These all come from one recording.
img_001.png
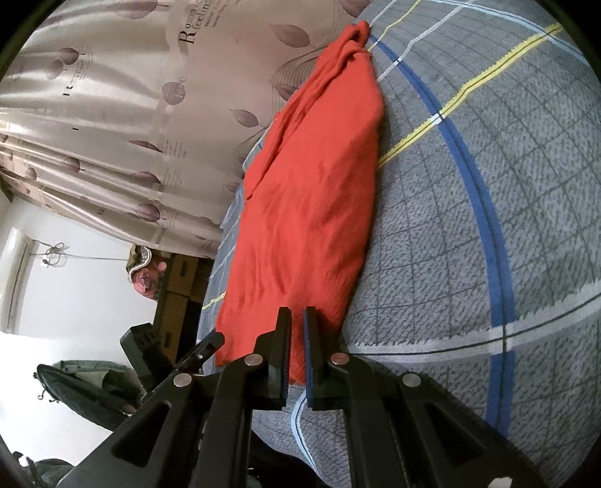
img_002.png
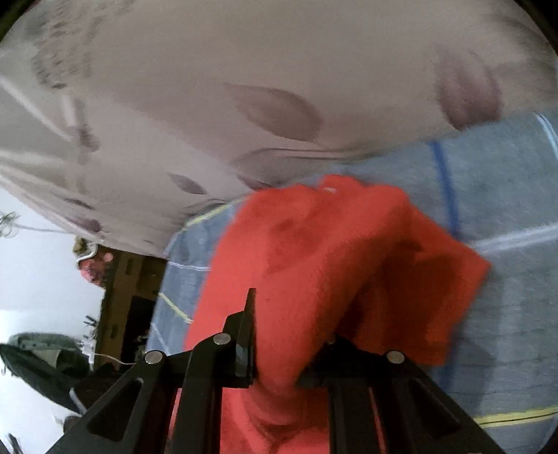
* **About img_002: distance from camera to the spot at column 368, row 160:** 198 millimeters.
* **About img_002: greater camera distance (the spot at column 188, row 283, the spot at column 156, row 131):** The spot at column 188, row 283.
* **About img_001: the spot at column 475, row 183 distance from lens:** 70 millimeters.
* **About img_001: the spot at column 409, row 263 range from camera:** 94 millimeters.
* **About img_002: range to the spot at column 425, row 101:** 122 millimeters.
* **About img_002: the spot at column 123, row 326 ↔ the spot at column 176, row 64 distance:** 1380 millimeters.
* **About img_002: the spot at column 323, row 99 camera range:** 145 millimeters.
